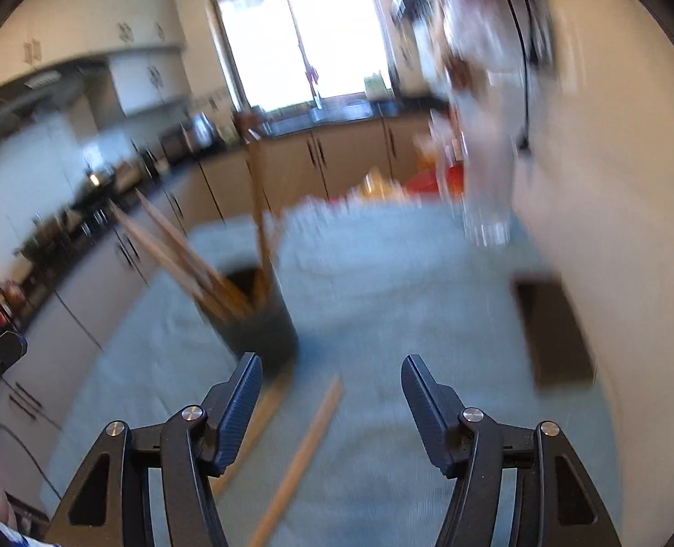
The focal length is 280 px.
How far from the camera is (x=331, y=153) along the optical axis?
53.53 inches

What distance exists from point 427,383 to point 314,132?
143.5 centimetres

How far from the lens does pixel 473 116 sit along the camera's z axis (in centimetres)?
81.0

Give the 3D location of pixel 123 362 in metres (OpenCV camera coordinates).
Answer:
(-0.329, 0.135, 0.322)

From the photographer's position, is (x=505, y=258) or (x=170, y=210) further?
(x=170, y=210)

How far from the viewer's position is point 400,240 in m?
0.428

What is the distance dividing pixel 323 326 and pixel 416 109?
49.70 inches

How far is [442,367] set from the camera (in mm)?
249

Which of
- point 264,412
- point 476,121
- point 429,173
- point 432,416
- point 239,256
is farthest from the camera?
point 429,173

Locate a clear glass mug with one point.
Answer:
(488, 211)

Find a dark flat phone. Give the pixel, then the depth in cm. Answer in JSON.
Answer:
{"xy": [552, 330], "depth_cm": 23.3}

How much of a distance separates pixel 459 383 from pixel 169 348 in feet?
1.209

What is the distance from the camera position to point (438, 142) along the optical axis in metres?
1.029

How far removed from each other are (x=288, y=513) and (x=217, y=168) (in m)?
1.687

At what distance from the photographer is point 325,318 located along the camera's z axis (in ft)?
1.086

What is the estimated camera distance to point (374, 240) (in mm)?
441

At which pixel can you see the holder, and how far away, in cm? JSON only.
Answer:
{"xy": [262, 330], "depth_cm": 24.1}

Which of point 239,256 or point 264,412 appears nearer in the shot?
point 264,412

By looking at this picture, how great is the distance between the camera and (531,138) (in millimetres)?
454

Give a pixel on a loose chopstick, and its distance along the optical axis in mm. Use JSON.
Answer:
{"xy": [299, 462], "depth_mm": 200}

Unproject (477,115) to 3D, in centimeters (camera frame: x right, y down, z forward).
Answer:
(48.5, -54.8, 76.0)
